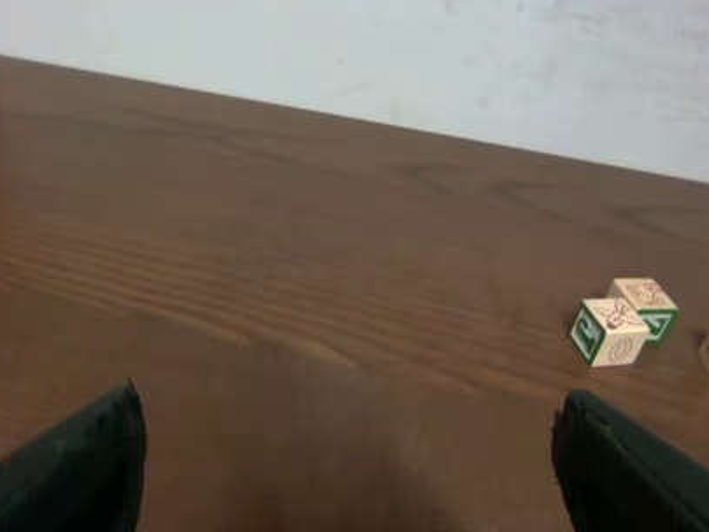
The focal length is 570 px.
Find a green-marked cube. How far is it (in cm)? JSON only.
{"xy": [637, 288], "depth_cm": 36.5}
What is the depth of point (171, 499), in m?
0.248
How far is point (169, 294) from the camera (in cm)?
35.8
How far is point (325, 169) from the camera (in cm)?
51.7
